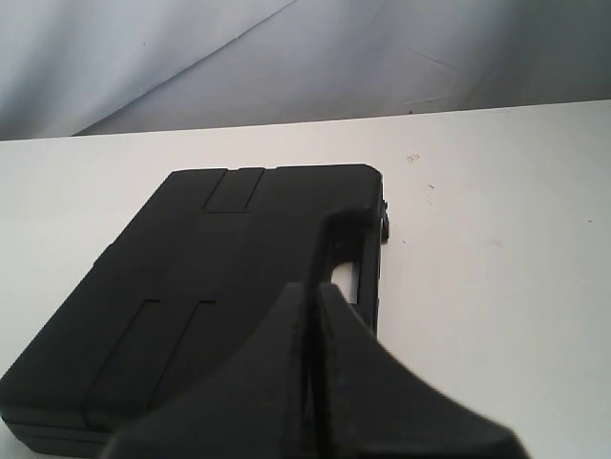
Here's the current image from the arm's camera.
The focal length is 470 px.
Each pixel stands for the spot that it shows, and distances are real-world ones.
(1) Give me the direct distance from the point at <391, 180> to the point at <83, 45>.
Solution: ~71.9 cm
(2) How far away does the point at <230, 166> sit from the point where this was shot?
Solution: ~60.6 cm
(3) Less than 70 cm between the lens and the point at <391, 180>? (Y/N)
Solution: Y
